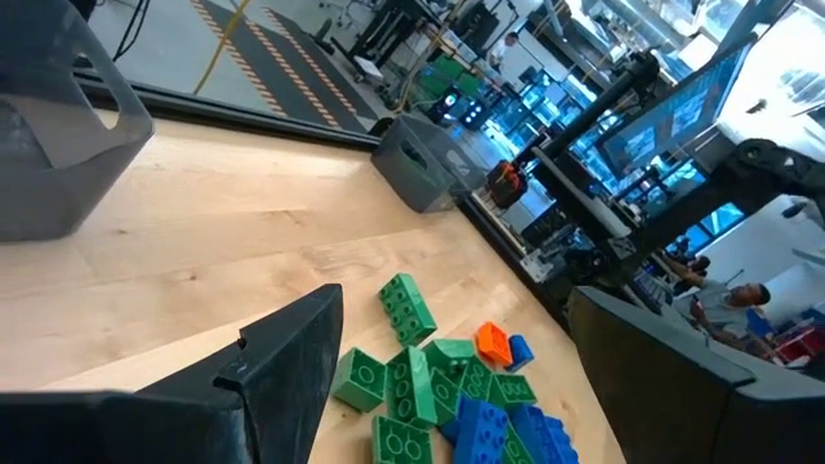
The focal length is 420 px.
the orange block seen at (491, 337) in-plane gripper correction ... 77 mm to the right and 220 mm down
the small blue block seen at (520, 348) sideways distance from gripper ... 112 mm to the right
Gripper-view vertical move to the small blue block seen at (520, 348) ... Down
fingertips to the small blue block seen at (520, 348) along approach axis ... 323 mm
